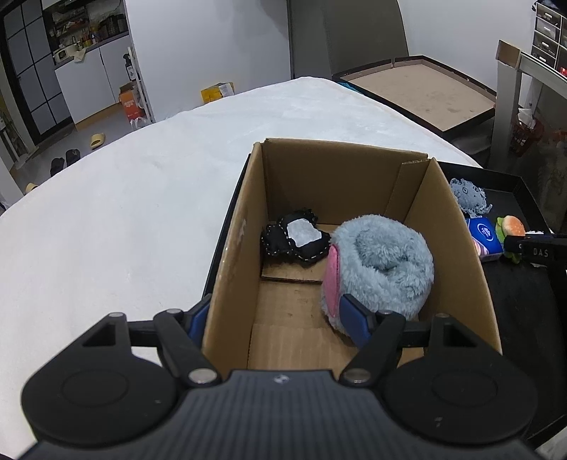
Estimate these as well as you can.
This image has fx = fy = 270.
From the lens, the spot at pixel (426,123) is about 0.41 m away.
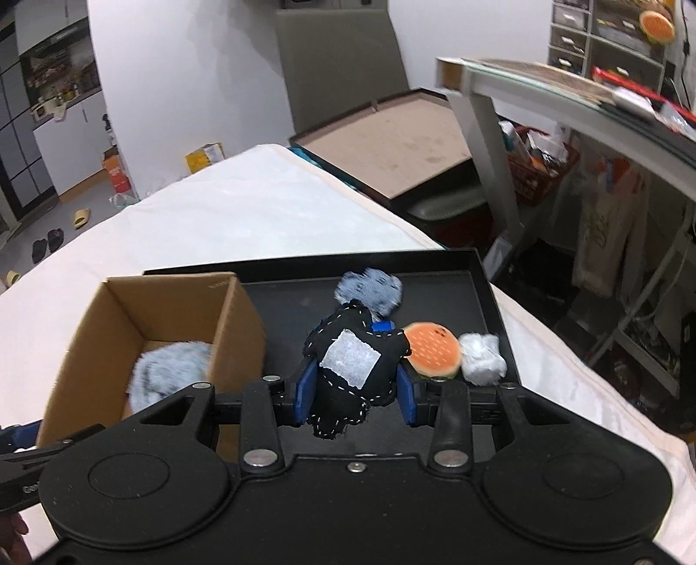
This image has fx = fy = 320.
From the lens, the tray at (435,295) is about 0.34 m away.
